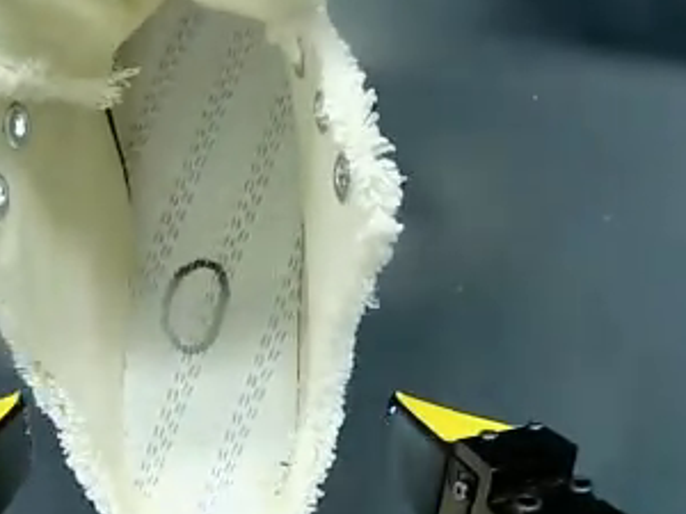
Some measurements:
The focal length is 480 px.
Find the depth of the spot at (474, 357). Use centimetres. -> 19.7 centimetres
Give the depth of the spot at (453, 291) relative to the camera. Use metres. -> 0.198 metres
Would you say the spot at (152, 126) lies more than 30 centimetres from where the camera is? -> no
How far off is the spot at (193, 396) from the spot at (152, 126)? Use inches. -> 4.0 inches
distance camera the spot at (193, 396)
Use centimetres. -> 15.8 centimetres
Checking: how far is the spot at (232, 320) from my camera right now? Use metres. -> 0.165 metres
